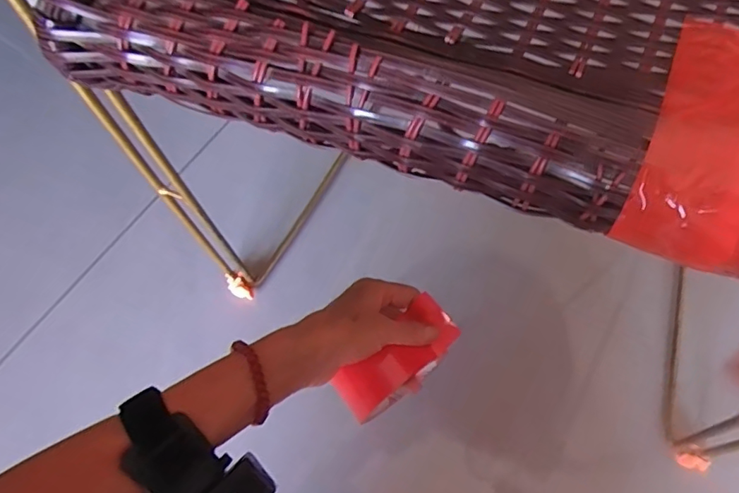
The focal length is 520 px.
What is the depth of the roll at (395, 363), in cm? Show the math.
Edges: (346, 406), (445, 312)
True size ~ 11.5 cm
Apparent size = sqrt((445 - 346)**2 + (406 - 312)**2) = 137 px
Distance = focal length * true size / apparent size = 520 * 11.5 / 137 = 43.6 cm
